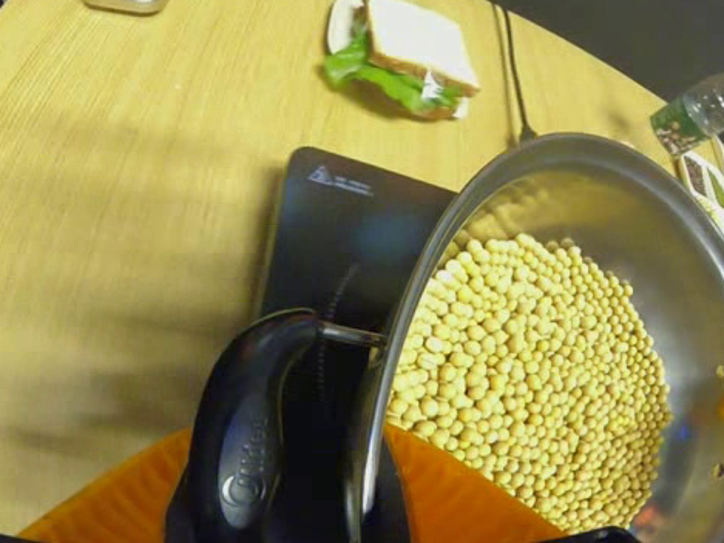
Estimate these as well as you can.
What's the camera depth reading for the surface at <238, 499>?
=> 9.5 centimeters
What margin of depth does the surface at <522, 30> have over the surface at <130, 110>?
=> 22.4 centimeters
what depth is the surface at <116, 309> at
=> 20.4 centimeters
What's the z-distance of the surface at <56, 148> from the camera?
=> 20.8 centimeters
